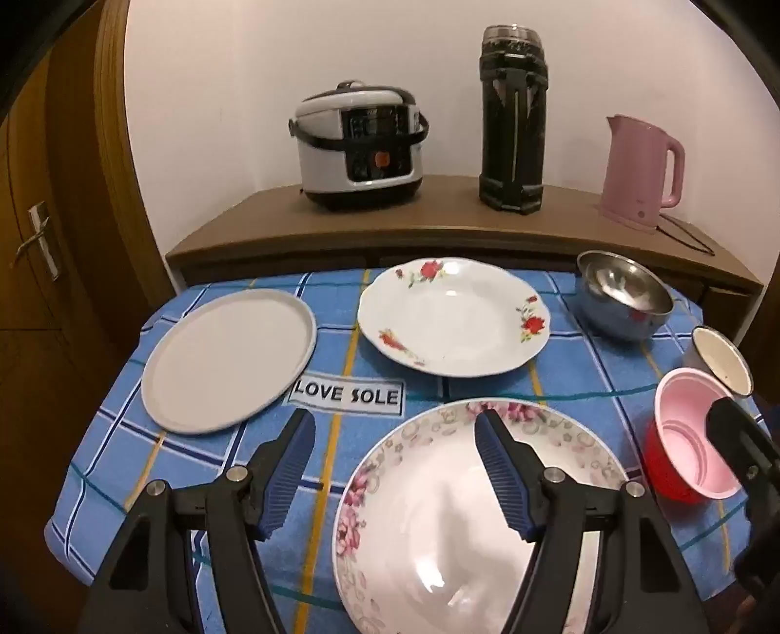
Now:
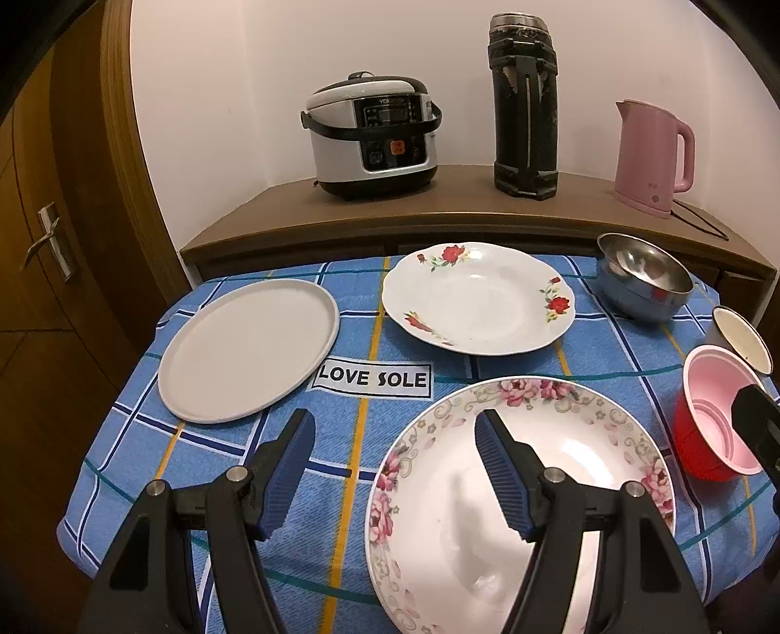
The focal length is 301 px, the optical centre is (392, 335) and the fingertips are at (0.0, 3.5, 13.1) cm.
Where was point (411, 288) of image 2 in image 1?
[387, 305]
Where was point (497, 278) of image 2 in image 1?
[474, 295]
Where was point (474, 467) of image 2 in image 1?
[440, 486]
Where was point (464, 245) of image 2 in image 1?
[443, 261]
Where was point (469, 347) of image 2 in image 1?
[441, 367]
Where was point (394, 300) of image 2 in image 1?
[369, 317]
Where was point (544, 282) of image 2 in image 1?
[521, 300]
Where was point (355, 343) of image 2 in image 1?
[330, 358]
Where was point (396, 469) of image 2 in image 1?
[363, 485]
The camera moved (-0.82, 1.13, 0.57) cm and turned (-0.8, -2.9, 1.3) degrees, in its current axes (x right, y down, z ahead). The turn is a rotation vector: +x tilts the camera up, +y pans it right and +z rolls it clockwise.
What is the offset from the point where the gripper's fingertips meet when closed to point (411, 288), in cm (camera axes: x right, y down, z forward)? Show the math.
Match in image 1: (387, 305)
Lens distortion: small
With the camera's turn undone = (387, 305) rotated by (0.8, 2.9, -1.3) degrees = (402, 301)
Disparity in y = 301 - 288 = 13 px
Pixels from centre = 301 - 335 = -34 px
Depth = (focal length * move down - pixels from centre * move ahead) / disparity = (301 * 1.13 - (-34) * 0.57) / 13 = (340.13 - (-19.38)) / 13 = 359.51 / 13 = 27.7 cm
Right of the camera = (x - centre x) * depth / focal length = (411 - 392) * 27.7 / 301 = 1.7 cm
Down from the camera = (y - centre y) * depth / focal length = (288 - 335) * 27.7 / 301 = -4.3 cm
From the fingertips = (right, down, depth) - fingertips = (1.7, -4.3, 27.7) - (0.0, 3.5, 13.1) = (1.7, -7.8, 14.6) cm
Between the fingers? no
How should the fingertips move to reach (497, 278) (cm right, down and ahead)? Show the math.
Match in image 1: (474, 295)
Lens distortion: too large to triangulate
Depth: about 30.2 cm
Right of the camera: about 11.1 cm
Down from the camera: about -6.1 cm
From the fingertips = (right, down, depth) - fingertips = (11.1, -6.1, 30.2) - (0.0, 3.5, 13.1) = (11.1, -9.6, 17.1) cm
Between the fingers? no
